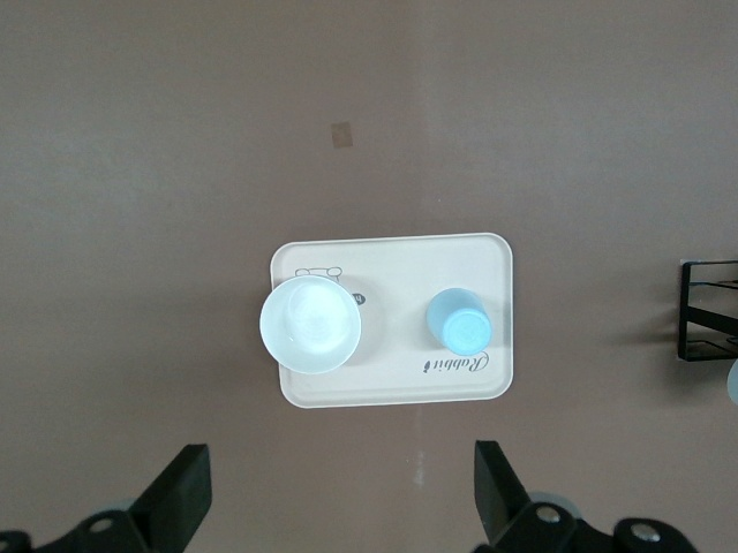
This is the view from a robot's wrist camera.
- tool-frame planar TCP move to the tray seen at (393, 275): 1.4 in right, then 1.3 in up
- fingertips to the tray seen at (393, 275) along approach axis: 16.2 in
- the white bowl seen at (311, 319) fingertip range: 16.0 in
